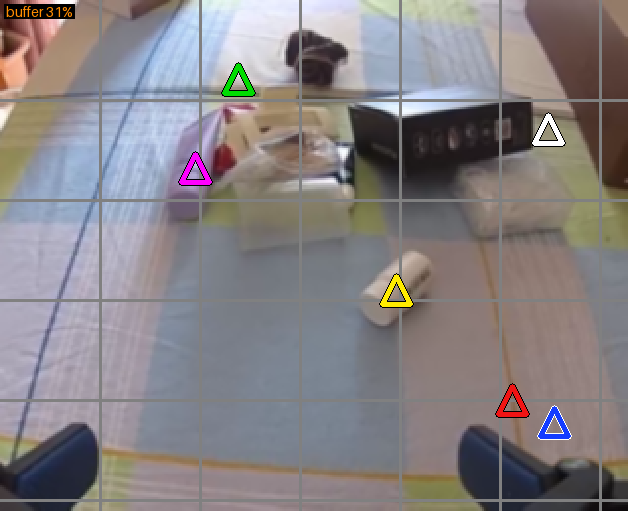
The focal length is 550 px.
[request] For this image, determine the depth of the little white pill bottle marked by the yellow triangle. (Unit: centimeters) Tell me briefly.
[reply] Around 32.4 cm.
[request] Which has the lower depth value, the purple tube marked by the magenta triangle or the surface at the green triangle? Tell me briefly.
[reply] The closer one is the purple tube marked by the magenta triangle.
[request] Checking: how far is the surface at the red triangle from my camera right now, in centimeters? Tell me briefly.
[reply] Around 30.7 cm.
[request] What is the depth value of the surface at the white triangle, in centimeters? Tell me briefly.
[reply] About 48.9 cm.
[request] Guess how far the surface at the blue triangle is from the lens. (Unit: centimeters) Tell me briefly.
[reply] It's 29.7 cm away.
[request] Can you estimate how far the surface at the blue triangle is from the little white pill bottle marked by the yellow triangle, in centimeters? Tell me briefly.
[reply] I get 12.6 cm.
